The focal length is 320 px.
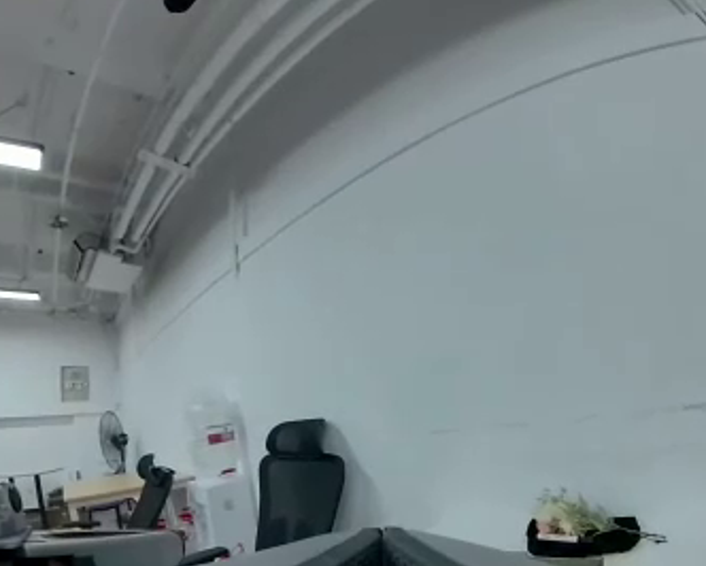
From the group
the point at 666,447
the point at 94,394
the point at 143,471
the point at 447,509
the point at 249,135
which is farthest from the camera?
the point at 94,394

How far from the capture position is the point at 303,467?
3.900ft

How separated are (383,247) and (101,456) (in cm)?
549.1

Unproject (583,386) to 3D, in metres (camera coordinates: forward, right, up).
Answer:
(0.700, 0.616, -0.244)

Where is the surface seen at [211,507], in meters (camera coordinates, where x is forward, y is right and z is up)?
(1.369, -0.794, -1.142)

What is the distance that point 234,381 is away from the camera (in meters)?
1.859

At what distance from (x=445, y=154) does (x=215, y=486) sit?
6.269 feet

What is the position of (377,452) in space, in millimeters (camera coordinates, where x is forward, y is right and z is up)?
(1079, 86, -626)

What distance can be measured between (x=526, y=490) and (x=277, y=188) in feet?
6.257

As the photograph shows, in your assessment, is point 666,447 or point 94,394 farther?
point 94,394

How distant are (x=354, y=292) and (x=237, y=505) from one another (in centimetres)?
134.5

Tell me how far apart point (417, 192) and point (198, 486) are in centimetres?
182.2

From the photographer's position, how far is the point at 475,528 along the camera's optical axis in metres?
0.762

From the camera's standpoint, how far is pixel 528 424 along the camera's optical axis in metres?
0.767

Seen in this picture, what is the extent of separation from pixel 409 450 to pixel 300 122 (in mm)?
1862

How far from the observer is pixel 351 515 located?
1082 millimetres

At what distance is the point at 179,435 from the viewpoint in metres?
2.428

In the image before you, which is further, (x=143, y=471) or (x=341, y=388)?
(x=143, y=471)

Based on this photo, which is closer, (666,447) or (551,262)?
(666,447)

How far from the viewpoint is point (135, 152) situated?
2.683 metres

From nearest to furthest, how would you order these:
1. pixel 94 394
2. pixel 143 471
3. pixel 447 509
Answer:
1. pixel 447 509
2. pixel 143 471
3. pixel 94 394

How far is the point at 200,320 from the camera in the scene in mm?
2351

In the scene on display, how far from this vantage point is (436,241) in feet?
3.688
